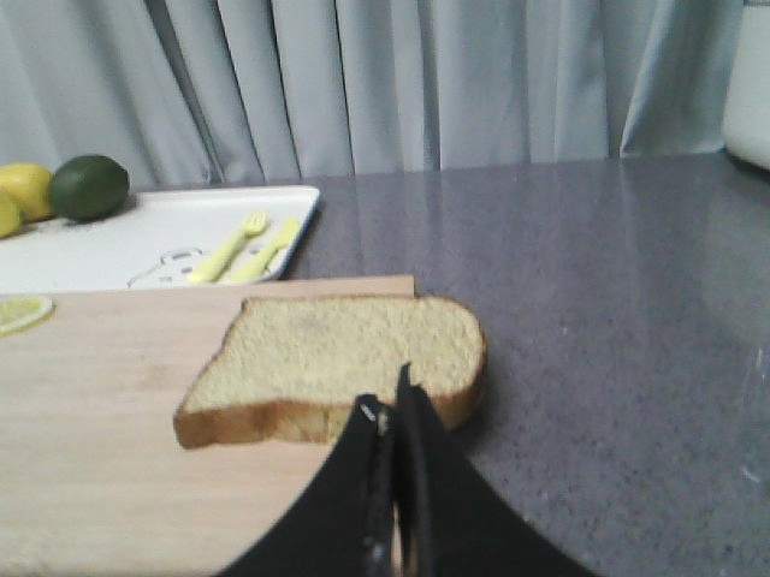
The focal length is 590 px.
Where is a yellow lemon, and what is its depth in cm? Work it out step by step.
Location: (25, 180)
Edges: (26, 162), (26, 219)
Span in pixels = 219 - 162 = 57 px
True span ≈ 6.3 cm
Depth = focal length × true span / span in pixels = 590 × 6.3 / 57 = 65.2 cm
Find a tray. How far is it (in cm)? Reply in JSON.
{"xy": [148, 245], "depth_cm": 56.8}
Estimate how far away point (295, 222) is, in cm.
58.6
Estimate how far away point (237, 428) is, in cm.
26.8
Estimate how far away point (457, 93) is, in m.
0.73
